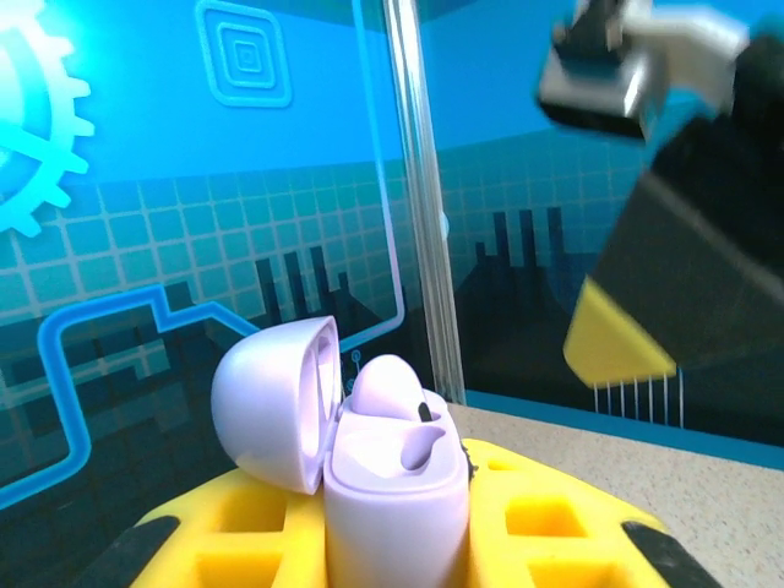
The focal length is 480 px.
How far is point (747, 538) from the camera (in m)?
0.429
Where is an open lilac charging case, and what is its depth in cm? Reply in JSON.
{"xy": [395, 496], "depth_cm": 5.6}
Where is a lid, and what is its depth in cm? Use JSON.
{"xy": [276, 404], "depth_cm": 5.9}
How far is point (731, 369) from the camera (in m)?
0.573
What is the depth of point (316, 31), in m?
0.637
